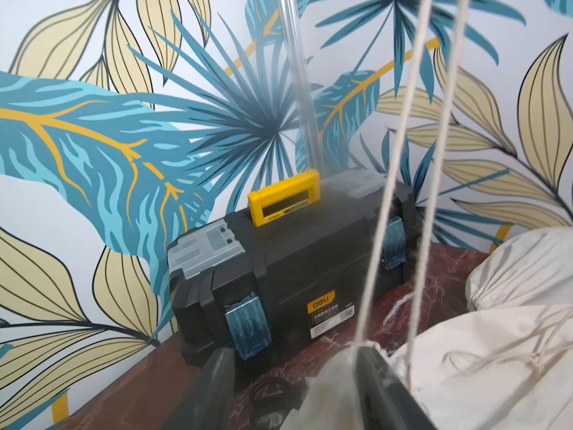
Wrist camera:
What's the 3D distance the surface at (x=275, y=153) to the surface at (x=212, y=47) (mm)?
261
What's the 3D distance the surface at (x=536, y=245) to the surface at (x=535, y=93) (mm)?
236
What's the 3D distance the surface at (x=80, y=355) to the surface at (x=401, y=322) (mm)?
519
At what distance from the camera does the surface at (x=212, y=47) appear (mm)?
537
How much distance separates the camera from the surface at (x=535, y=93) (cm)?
41.7
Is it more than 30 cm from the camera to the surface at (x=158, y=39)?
yes
